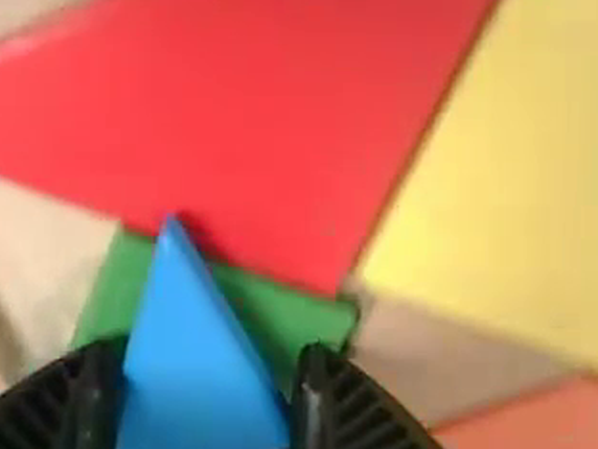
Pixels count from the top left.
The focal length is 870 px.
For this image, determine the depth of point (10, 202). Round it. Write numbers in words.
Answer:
Twelve centimetres
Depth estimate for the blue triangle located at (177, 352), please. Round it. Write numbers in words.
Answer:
Eleven centimetres
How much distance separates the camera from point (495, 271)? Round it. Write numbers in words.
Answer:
Thirteen centimetres
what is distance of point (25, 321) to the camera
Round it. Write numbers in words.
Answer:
Thirteen centimetres
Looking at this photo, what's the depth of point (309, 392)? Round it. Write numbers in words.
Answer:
Eleven centimetres
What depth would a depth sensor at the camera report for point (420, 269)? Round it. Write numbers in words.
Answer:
Thirteen centimetres
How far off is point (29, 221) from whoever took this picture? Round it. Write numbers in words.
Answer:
Twelve centimetres
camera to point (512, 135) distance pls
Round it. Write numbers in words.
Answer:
Twelve centimetres
